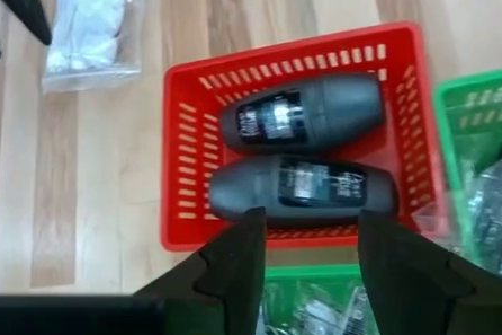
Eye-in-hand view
Which side of the fingers is the red basket @ <207, 84> on, and how far over in inches? Just the number. Use signs: + is right.

-2.3

Figure out whether the green basket @ <485, 102> lies left or right of the hand.

right

how far is the green basket @ <485, 102> in front of gripper along the direction its pointing
[inches] Just the number.

3.4

What's the approach distance from the fingertips to the red basket @ <207, 84> in inches? Just the number.

5.7

